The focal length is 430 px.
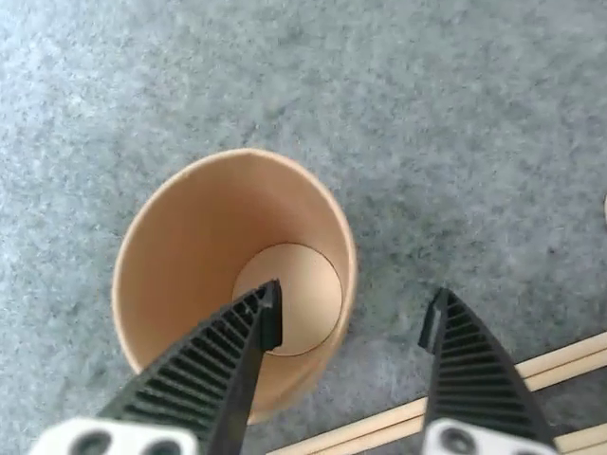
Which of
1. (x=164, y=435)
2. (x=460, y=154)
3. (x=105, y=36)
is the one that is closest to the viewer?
(x=164, y=435)

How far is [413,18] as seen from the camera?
236mm

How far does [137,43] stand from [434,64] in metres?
0.179

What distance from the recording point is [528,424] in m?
0.080

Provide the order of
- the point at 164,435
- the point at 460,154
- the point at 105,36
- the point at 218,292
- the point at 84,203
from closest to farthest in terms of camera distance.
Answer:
the point at 164,435 → the point at 218,292 → the point at 460,154 → the point at 84,203 → the point at 105,36

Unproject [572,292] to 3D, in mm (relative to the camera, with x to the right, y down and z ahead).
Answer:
(111, 28, 184)

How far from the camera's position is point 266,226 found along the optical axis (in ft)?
0.614

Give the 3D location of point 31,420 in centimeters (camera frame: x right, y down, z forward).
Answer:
(-13.8, 9.5, 20.9)

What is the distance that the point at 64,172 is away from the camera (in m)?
0.249

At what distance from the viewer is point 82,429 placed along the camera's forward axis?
2.83 inches

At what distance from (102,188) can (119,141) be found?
0.095 feet

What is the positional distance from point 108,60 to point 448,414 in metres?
0.277

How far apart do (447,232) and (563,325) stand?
0.061m

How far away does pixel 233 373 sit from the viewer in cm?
9.4

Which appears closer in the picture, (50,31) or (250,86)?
(250,86)

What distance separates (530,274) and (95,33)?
11.39 inches

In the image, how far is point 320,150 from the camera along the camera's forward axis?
0.225m

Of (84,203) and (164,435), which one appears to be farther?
(84,203)

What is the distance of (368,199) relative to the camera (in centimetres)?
21.3

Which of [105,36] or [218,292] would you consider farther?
[105,36]

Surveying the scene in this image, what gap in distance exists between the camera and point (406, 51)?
232mm

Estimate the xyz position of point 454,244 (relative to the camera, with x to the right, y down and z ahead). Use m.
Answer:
(0.066, 0.008, 0.199)

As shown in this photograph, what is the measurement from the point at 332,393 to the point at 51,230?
0.580 feet
